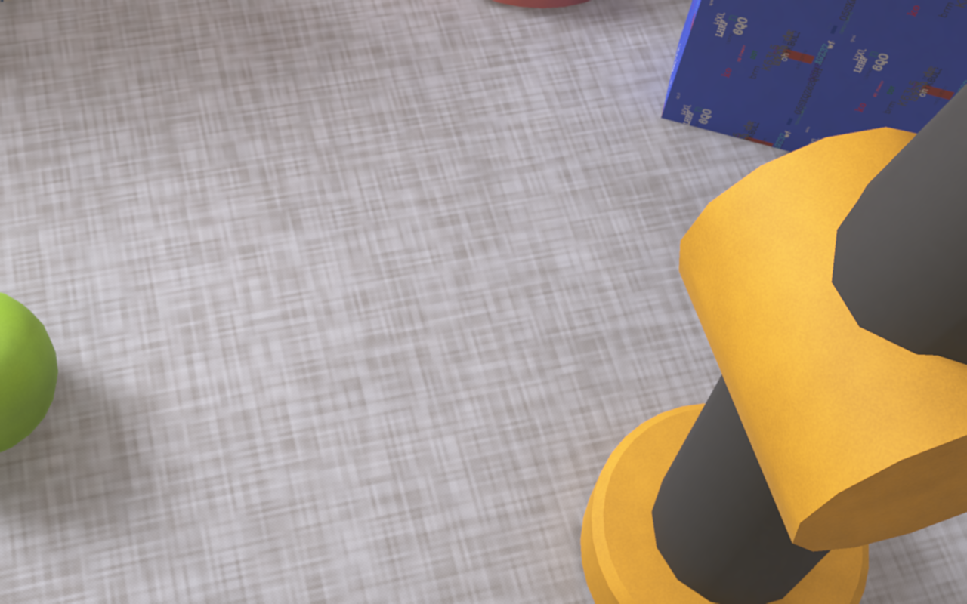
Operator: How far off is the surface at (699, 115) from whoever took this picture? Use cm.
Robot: 63.7 cm.
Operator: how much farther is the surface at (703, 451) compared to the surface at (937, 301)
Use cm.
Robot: 11.6 cm.
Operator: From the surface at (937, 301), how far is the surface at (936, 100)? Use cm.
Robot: 30.9 cm.
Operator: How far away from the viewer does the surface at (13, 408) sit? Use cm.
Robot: 48.5 cm.
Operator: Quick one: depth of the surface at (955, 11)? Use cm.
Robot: 54.2 cm.
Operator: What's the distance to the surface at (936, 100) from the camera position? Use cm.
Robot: 58.8 cm.
